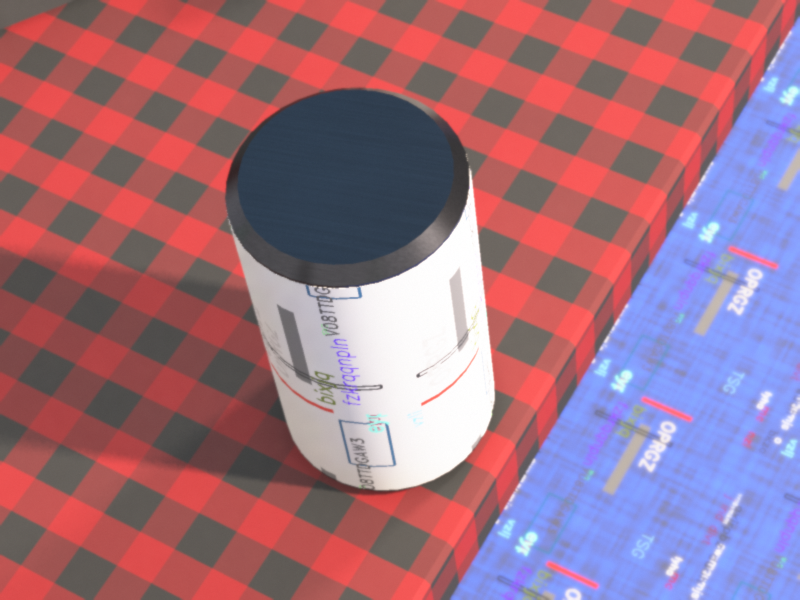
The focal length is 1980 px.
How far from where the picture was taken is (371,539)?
0.603m

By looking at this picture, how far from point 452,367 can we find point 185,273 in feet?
0.442

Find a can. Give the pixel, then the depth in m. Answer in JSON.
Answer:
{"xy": [366, 283], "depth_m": 0.512}

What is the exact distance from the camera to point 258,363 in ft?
2.105

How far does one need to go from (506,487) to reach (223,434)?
9.1 cm

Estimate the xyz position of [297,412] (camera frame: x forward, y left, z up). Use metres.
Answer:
(0.587, 0.030, -0.033)

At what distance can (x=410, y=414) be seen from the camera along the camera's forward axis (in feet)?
1.874

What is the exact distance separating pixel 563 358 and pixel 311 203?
0.141m

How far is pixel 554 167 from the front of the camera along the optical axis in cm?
67.3

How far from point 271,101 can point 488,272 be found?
0.354ft

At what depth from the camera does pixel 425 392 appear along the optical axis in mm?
565

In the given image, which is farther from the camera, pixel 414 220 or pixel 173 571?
pixel 173 571

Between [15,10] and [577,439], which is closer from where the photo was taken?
[15,10]

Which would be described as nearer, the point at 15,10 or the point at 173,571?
the point at 173,571

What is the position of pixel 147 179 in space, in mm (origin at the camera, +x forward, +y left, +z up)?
(687, 88, 42)

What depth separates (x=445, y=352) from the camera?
0.556 meters

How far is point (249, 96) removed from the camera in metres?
0.703

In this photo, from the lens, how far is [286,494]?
2.016 feet
